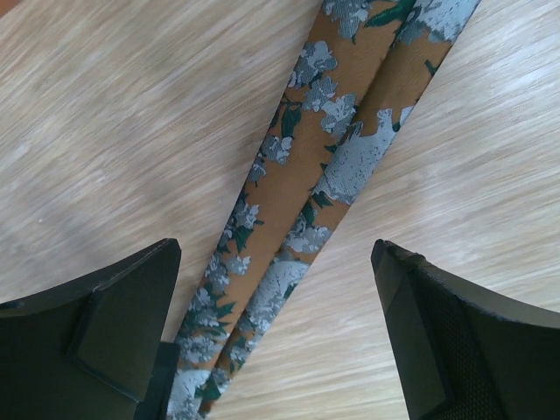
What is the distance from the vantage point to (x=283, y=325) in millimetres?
215

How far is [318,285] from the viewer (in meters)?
0.197

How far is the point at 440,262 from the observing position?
0.176 m

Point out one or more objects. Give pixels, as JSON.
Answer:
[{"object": "tie", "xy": [297, 227]}]

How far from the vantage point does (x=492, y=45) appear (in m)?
0.132

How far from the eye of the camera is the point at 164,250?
0.134m

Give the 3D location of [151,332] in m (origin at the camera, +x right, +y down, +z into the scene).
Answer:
(-0.046, 0.043, 0.121)

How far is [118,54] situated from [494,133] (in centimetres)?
17.5

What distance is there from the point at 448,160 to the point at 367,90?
0.050 meters

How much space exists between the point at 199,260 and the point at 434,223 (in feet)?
0.435

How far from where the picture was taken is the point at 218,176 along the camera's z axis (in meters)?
0.180

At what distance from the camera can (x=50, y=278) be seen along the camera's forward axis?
0.786 feet

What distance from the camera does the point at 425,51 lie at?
0.130 metres

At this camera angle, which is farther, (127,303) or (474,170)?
(474,170)

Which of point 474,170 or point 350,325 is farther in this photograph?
point 350,325

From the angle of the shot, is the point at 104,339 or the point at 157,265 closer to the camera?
the point at 104,339

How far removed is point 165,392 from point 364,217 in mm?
132

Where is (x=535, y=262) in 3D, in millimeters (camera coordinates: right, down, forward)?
(124, 26, 166)
